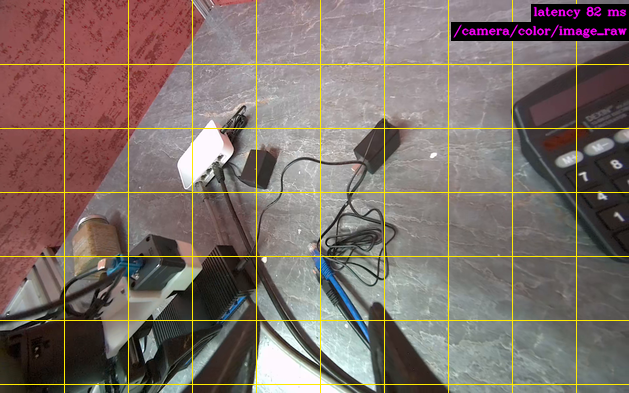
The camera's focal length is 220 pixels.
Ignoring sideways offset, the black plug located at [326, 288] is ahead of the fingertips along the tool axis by 10.8 centimeters.
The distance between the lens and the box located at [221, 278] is 27.1 centimeters.
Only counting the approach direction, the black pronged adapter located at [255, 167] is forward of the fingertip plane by 23.8 centimeters.
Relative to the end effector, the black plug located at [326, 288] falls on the right.
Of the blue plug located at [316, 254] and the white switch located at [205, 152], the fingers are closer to the blue plug.
